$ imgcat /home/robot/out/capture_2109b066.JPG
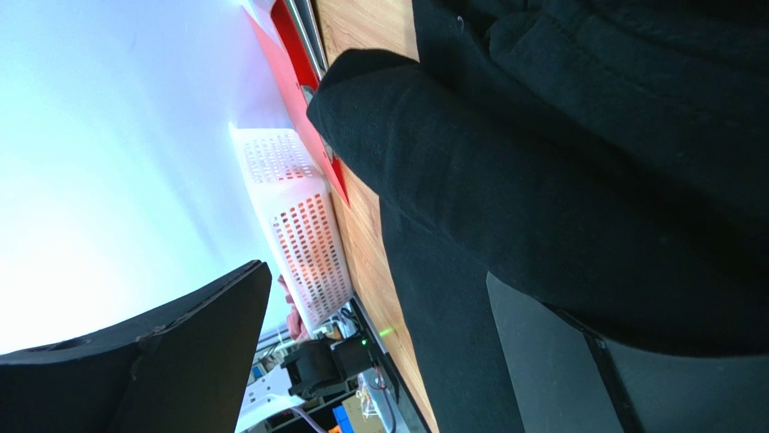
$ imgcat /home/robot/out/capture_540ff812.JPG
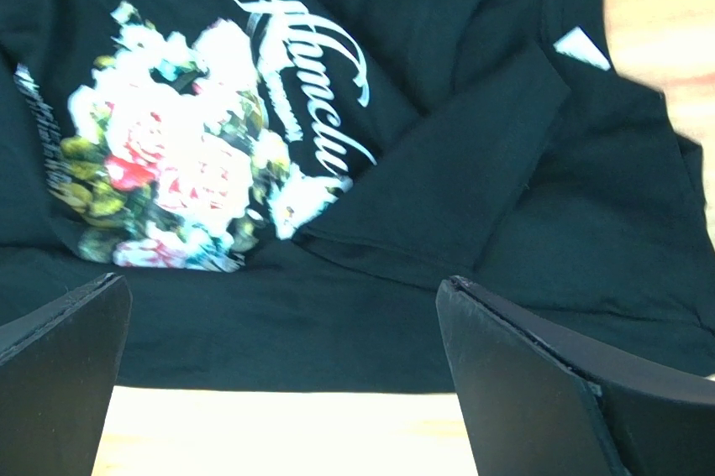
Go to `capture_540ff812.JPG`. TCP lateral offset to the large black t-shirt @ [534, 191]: 13.7 cm to the right
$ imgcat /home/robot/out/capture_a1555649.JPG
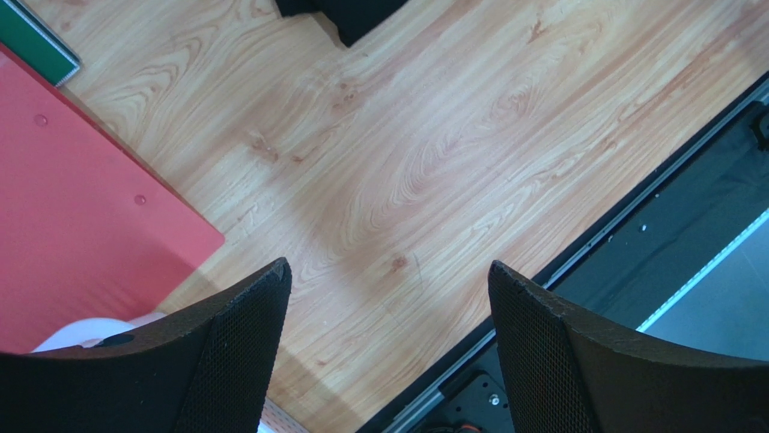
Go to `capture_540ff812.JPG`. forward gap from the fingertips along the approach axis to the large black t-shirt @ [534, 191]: 12.0 cm
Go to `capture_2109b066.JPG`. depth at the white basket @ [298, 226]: 55.7 cm
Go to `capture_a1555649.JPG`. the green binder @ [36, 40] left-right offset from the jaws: 26.8 cm to the left
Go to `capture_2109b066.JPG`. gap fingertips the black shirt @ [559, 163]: 7.4 cm
